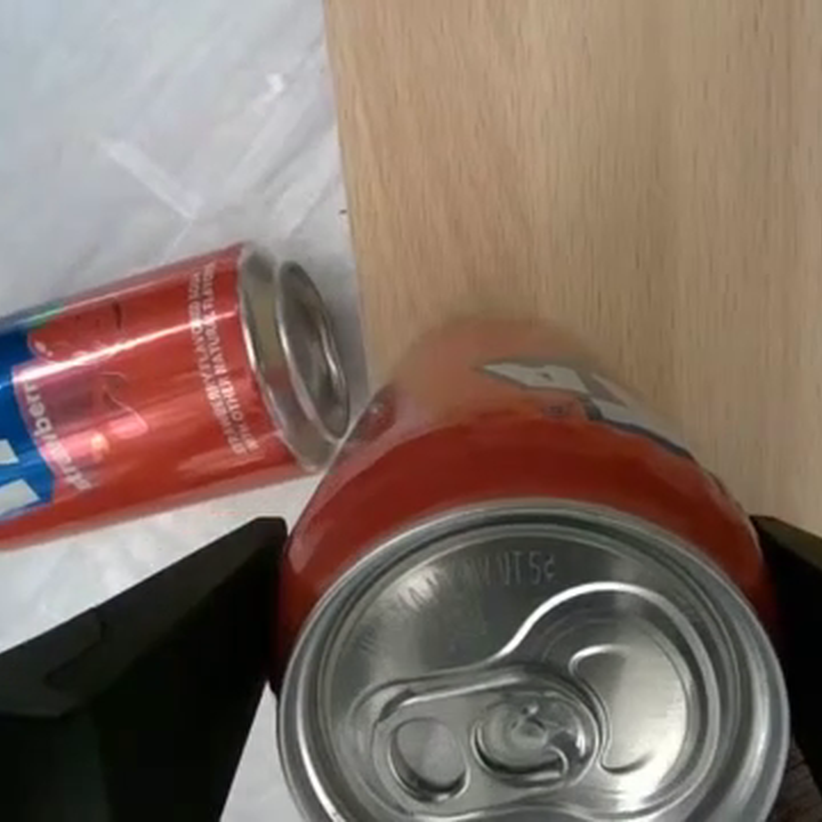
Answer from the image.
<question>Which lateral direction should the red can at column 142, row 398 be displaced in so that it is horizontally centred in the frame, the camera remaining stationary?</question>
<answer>Right</answer>
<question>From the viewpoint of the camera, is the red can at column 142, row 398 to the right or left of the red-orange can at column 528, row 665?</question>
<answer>Left</answer>
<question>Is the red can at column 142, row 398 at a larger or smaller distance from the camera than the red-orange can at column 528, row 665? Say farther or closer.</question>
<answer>Farther</answer>
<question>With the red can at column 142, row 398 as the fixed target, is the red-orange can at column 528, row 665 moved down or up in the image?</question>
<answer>Up</answer>
